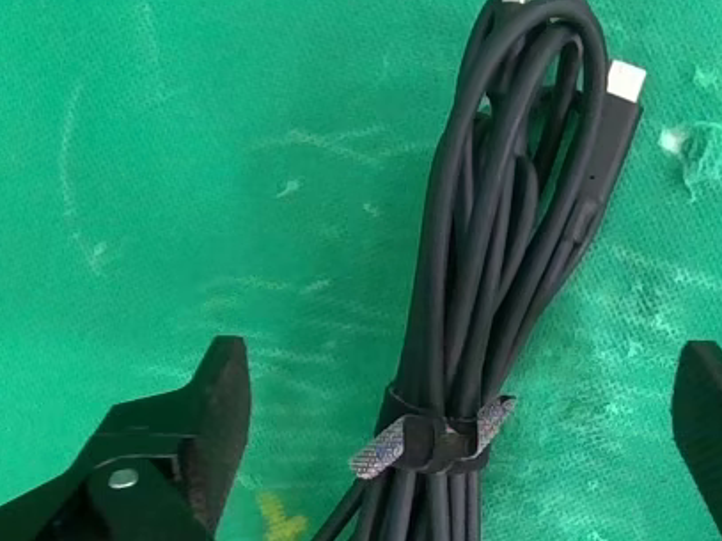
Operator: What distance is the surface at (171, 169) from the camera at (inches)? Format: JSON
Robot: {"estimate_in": 7.2}
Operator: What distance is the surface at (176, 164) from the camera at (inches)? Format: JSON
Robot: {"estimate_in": 7.2}
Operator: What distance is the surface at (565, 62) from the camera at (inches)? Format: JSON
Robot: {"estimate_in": 6.0}
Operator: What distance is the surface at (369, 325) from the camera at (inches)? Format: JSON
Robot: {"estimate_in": 7.1}
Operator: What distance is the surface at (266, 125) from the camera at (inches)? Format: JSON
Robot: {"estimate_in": 7.0}
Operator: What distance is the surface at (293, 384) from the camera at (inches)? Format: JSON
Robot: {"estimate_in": 7.3}
